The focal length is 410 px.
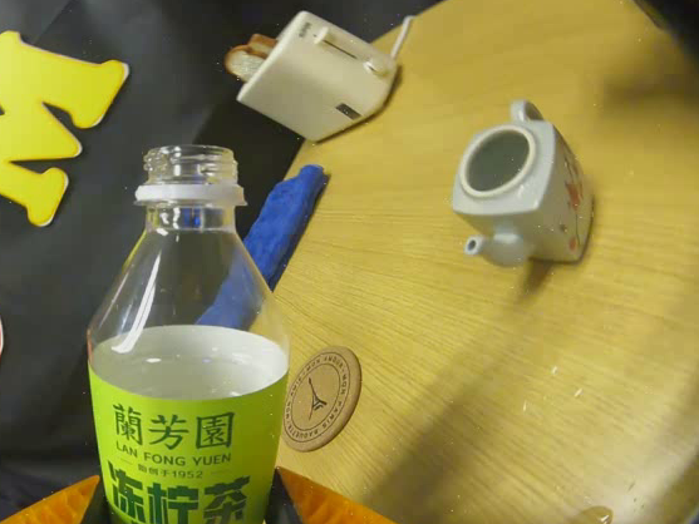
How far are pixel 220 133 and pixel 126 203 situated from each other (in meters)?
0.195

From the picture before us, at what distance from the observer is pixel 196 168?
0.100m

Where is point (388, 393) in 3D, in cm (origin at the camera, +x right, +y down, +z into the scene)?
(3.0, 9.2, 24.7)

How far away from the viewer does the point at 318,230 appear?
1.599 feet

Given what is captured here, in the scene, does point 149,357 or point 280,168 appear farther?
point 280,168

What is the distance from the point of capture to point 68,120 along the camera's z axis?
471 millimetres

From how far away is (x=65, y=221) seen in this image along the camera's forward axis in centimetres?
49.9

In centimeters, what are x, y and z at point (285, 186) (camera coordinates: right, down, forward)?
(-8.7, -12.6, 57.5)

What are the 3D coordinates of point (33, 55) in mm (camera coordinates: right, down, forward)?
(-445, -419, 424)

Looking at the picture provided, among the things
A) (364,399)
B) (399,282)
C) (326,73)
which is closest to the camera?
(364,399)

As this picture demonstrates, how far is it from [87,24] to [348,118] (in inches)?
18.26

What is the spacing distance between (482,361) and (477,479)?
0.231 feet

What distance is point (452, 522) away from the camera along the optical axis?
152mm

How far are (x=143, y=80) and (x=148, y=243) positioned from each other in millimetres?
580

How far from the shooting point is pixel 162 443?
8.0 cm

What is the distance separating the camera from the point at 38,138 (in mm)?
455

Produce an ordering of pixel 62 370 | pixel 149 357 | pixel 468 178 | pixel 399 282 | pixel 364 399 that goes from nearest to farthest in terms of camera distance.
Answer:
pixel 149 357
pixel 468 178
pixel 364 399
pixel 399 282
pixel 62 370

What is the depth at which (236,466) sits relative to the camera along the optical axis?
0.090 m

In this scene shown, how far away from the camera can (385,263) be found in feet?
1.101

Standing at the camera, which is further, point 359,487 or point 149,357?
point 359,487

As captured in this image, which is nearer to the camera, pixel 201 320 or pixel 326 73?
pixel 201 320

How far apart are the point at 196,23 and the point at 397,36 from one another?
1.098 feet

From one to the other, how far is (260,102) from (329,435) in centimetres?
48.1
